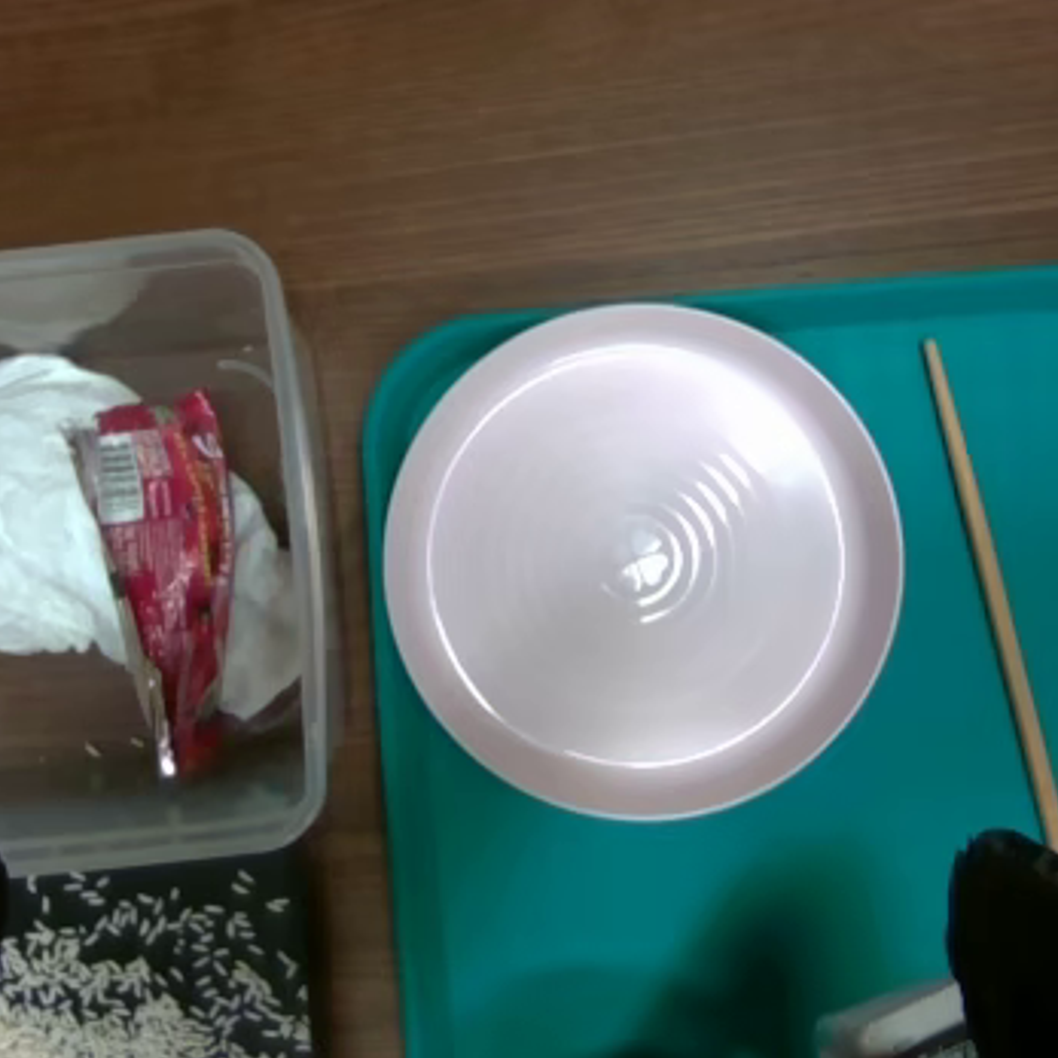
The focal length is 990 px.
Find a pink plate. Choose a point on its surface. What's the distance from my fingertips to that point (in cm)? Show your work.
Where the fingertips would meet: at (471, 869), depth ≈ 9.5 cm
Pink plate: at (644, 550), depth ≈ 37.8 cm
Forward = object depth − fingertip depth = 37.8 − 9.5 = 28.3 cm
Right of the fingertips ≈ 6.3 cm
Down from the fingertips ≈ -2.2 cm
Distance = √(forward² + right² + down²) = √(28.3² + 6.3² + (-2.2)²) = 29.1 cm
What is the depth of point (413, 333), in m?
0.39
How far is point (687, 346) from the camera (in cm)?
37.1
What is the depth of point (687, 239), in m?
0.39
